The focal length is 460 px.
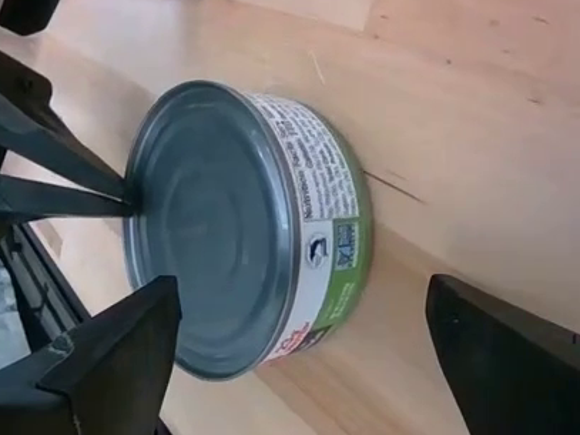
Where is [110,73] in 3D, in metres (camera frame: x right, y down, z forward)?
(-0.096, -0.077, 0.243)

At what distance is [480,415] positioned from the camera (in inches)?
3.42

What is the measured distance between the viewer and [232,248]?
0.124 metres

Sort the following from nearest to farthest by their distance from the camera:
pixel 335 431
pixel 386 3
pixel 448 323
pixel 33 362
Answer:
pixel 33 362 → pixel 448 323 → pixel 386 3 → pixel 335 431

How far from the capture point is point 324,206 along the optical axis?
117mm

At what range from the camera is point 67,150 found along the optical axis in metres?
0.151

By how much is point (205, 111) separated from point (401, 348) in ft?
0.279

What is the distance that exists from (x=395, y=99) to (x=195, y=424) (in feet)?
0.530

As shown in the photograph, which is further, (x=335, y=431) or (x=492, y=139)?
(x=335, y=431)

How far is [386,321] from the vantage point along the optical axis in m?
0.131

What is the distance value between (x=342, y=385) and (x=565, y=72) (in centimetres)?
10.2

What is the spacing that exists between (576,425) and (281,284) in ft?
0.208

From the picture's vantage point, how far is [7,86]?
0.529 feet

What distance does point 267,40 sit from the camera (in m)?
0.159

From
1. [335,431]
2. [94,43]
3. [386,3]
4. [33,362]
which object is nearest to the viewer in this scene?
[33,362]

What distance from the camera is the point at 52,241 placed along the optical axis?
1.031 feet

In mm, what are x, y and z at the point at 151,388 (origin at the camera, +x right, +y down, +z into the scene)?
(-26, 32, 85)

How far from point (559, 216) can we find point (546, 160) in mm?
12

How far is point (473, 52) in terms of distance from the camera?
0.111m

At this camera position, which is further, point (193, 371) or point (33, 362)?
point (193, 371)

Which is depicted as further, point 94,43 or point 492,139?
point 94,43

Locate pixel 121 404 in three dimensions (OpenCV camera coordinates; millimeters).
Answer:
(-26, 29, 70)

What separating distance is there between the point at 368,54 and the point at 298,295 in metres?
0.070
